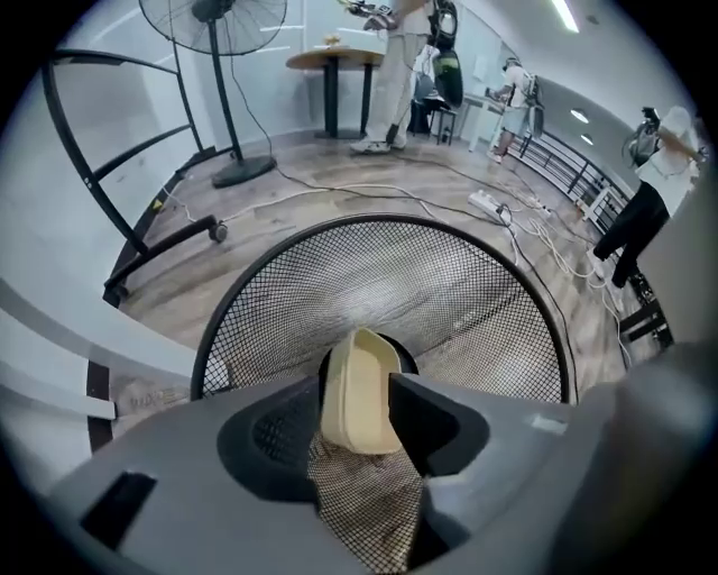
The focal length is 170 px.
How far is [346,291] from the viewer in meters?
0.401

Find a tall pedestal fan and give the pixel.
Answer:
(214,24)

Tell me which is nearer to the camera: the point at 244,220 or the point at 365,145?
the point at 244,220

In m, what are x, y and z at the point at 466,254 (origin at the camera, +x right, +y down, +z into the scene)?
(0.349, -0.118, 0.496)

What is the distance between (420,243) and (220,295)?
59.1 centimetres

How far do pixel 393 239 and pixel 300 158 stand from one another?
0.916m

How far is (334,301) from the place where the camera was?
0.386m

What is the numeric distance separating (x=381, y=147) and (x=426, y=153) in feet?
1.644

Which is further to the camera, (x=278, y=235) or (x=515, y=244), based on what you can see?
(x=515, y=244)

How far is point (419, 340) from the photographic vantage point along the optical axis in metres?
0.351

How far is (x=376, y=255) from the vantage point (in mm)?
465

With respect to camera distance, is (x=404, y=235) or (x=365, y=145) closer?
(x=404, y=235)

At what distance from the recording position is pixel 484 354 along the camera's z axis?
0.339 meters

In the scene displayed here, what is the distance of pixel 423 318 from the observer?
0.377m

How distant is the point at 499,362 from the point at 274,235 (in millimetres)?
726

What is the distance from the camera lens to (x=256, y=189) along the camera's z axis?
663 mm

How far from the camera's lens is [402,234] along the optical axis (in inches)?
20.47

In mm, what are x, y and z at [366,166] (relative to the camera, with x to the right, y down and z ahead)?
(40, -690, 826)
